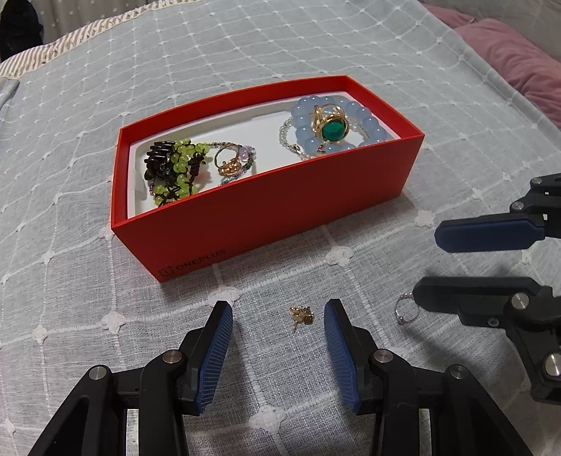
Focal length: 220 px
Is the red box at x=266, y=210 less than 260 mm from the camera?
yes

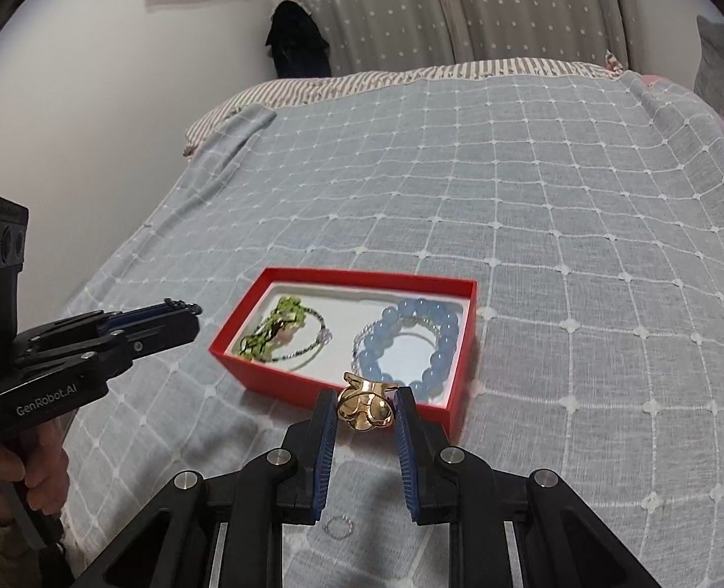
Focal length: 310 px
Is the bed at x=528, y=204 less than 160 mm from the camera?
no

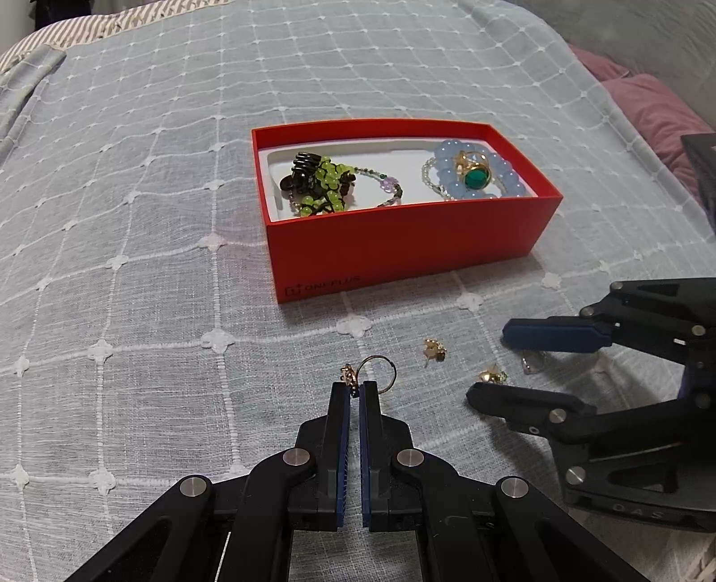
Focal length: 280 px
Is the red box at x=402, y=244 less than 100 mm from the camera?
no

